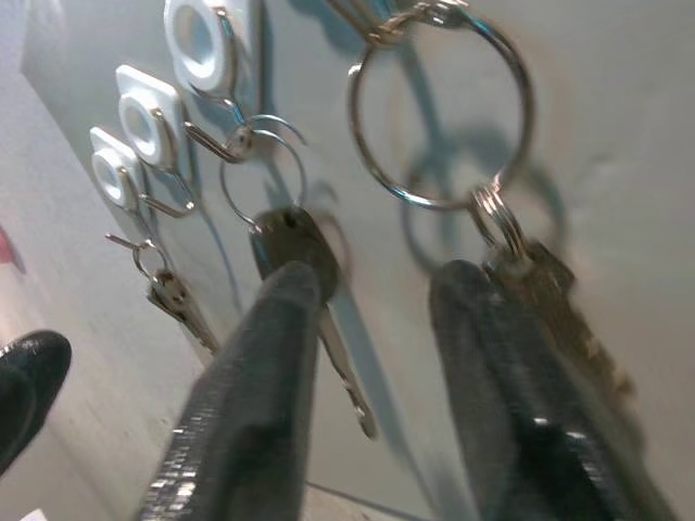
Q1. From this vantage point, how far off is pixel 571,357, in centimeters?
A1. The camera is 9.9 cm from pixel 571,357.

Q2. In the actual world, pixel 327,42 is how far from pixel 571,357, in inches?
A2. Estimated: 3.7 in.

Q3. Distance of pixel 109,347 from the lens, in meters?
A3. Around 0.426 m.

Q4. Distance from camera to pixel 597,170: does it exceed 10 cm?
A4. No

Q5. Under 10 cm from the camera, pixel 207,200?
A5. No

